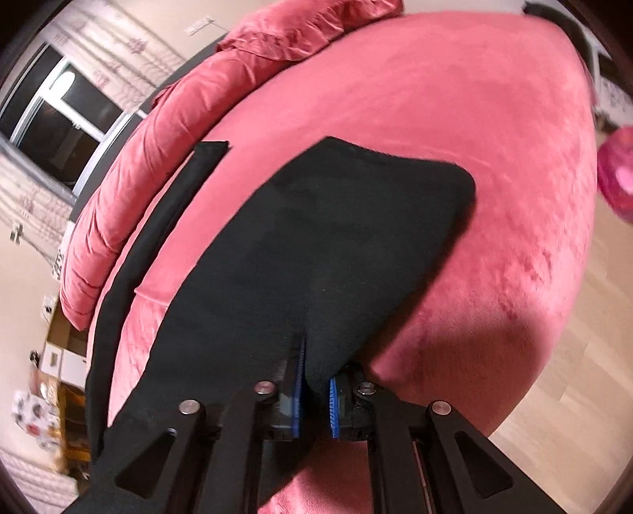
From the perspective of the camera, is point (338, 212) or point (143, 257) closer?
point (338, 212)

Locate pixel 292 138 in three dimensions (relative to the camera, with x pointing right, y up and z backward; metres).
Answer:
(-0.026, 0.158, -0.249)

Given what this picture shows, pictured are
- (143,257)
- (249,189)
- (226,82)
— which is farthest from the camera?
(226,82)

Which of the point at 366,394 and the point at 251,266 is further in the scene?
the point at 251,266

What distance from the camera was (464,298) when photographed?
9.5cm

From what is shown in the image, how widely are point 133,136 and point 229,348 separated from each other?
0.792 meters

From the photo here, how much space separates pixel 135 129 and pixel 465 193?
2.973 ft

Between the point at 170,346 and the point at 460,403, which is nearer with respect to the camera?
the point at 460,403

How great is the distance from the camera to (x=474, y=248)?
0.329 feet

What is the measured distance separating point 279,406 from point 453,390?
71mm

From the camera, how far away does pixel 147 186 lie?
528 millimetres

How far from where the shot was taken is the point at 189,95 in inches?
18.22

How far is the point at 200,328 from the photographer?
0.155m

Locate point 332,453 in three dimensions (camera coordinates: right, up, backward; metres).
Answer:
(0.009, -0.086, -0.095)

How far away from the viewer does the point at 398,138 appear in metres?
0.160

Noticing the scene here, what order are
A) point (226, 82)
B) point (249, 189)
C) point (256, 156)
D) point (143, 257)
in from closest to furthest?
1. point (249, 189)
2. point (256, 156)
3. point (143, 257)
4. point (226, 82)

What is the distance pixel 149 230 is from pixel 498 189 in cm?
45.6

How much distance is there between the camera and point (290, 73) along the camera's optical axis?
0.452 m

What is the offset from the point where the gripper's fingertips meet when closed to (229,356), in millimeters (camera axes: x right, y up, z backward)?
(-52, -12, -4)

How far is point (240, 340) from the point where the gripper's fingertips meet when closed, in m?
0.045

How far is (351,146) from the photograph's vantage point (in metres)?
0.170

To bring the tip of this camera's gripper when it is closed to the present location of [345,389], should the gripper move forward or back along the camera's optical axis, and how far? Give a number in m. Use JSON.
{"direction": "back", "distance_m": 0.051}

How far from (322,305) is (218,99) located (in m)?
0.673

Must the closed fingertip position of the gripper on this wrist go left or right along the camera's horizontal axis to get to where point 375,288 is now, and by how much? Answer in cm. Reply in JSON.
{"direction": "right", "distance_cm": 2.6}

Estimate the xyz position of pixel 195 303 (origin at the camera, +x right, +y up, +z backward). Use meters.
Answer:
(-0.090, -0.022, -0.169)

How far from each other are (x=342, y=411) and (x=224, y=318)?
0.345 feet

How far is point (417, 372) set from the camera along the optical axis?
0.093m
